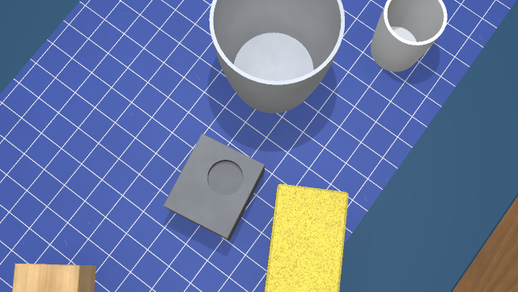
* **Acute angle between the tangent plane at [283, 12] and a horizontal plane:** 84 degrees
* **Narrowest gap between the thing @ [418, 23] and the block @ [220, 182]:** 14.4 centimeters
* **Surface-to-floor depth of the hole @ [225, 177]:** 0.8 centimeters
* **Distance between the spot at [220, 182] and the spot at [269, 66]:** 12.1 centimeters
